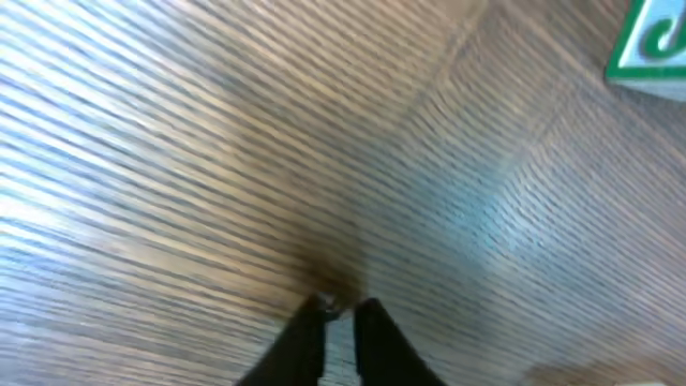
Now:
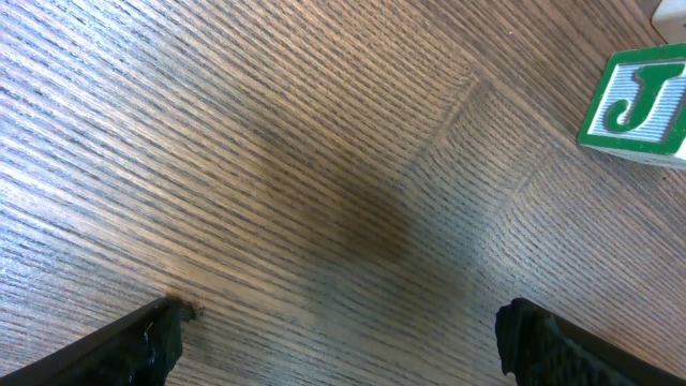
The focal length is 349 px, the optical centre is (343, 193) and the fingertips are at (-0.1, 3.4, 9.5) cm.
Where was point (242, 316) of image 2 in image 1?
[221, 304]
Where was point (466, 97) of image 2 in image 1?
[473, 26]
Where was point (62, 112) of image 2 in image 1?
out of view
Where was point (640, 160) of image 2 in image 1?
[680, 96]
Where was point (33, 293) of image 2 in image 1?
out of view
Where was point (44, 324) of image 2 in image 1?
out of view
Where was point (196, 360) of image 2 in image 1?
[168, 355]
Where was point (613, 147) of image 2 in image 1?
[653, 79]
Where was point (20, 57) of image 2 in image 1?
out of view
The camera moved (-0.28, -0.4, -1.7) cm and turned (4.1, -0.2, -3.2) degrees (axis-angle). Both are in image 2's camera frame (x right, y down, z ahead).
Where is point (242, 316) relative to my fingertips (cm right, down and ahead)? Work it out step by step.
Same point in image 1: (221, 304)
Lens distortion: small
With the camera's turn undone = (221, 304) rotated by (-4.1, 0.2, 3.2) degrees = (212, 325)
Disparity in x = 212 - 242 = -30 px
Pixels from centre = 212 - 343 = -131 px
Depth = (focal length × move right - pixels from centre × move ahead) / disparity = (349 × (-0.28) - (-131) × (-1.7)) / (-30) = (-97.72 - 222.7) / (-30) = -320.42 / (-30) = 10.7 cm
Right of the camera = (x - centre x) × depth / focal length = (242 - 343) × 10.7 / 349 = -3.1 cm
Down from the camera = (y - centre y) × depth / focal length = (316 - 193) × 10.7 / 349 = 3.8 cm
Offset = (right, down, depth) - fingertips = (-3.1, 3.8, 10.7) - (-0.1, 3.4, 9.5) = (-3.0, 0.4, 1.2) cm
Between the fingers? maybe
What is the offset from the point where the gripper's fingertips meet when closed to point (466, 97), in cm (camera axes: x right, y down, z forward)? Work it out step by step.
Same point in image 1: (473, 26)
Lens distortion: small
With the camera's turn undone = (473, 26) rotated by (-4.1, 0.2, 3.2) degrees = (479, 63)
Disparity in y = 63 - 97 = -34 px
Pixels from centre = 63 - 193 = -130 px
Depth = (focal length × move down - pixels from centre × move ahead) / disparity = (349 × (-0.4) - (-130) × (-1.7)) / (-34) = (-139.6 - 221) / (-34) = -360.6 / (-34) = 10.6 cm
Right of the camera = (x - centre x) × depth / focal length = (466 - 343) × 10.6 / 349 = 3.7 cm
Down from the camera = (y - centre y) × depth / focal length = (97 - 193) × 10.6 / 349 = -2.9 cm
Offset = (right, down, depth) - fingertips = (3.7, -2.9, 10.6) - (-0.1, 3.4, 9.5) = (3.8, -6.3, 1.1) cm
Between the fingers? no
